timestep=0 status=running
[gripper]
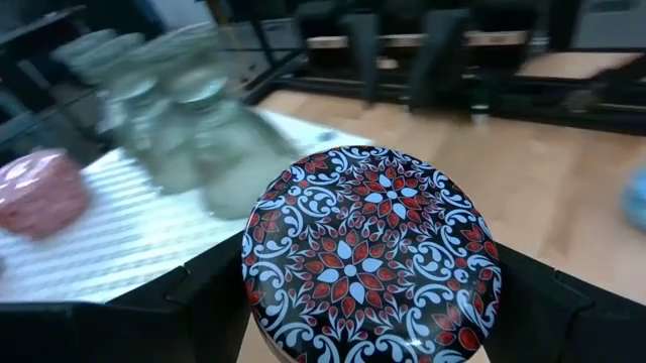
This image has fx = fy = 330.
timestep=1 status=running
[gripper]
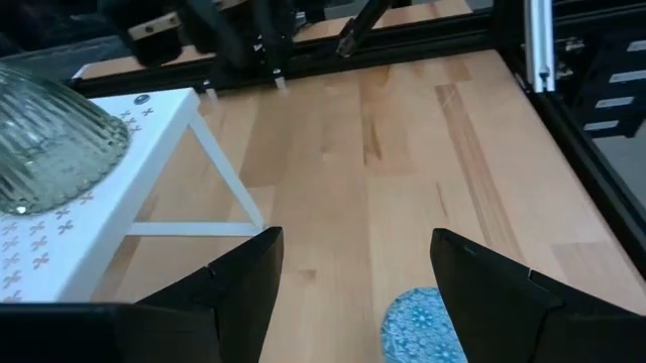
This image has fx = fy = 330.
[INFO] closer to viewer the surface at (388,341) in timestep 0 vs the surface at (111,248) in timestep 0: The surface at (388,341) in timestep 0
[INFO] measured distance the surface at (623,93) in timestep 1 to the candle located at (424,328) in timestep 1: 51.2 centimetres
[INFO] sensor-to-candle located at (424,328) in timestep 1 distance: 19.5 centimetres
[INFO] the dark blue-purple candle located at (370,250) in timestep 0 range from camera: 7.3 centimetres
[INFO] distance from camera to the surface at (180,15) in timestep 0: 436.4 centimetres
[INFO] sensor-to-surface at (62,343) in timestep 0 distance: 3.7 centimetres
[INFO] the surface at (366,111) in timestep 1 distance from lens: 40.6 centimetres
